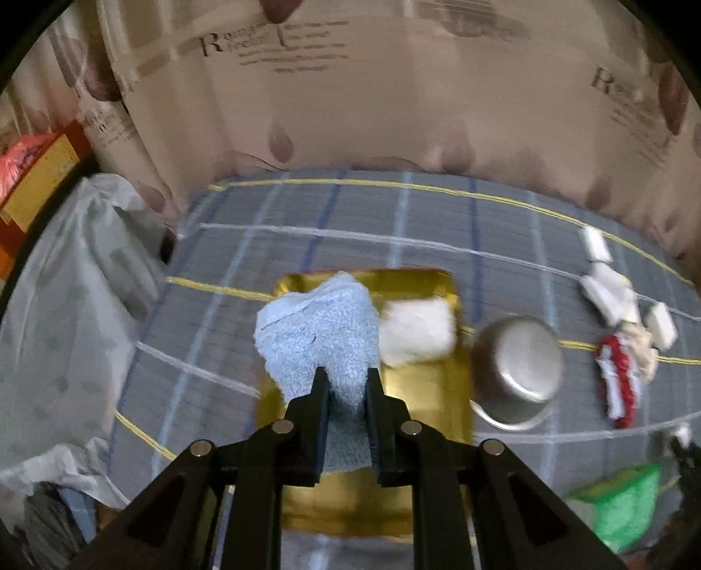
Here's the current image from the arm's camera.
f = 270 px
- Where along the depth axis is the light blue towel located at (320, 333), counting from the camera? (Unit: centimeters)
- About 13.4 centimeters
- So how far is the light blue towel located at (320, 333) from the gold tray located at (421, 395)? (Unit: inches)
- About 6.1 inches
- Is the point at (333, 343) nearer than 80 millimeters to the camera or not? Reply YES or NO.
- NO
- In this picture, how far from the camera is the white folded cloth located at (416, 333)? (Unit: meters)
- About 0.222 meters
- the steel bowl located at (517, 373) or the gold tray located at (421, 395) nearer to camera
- The steel bowl
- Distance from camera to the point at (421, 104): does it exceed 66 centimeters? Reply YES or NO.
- NO
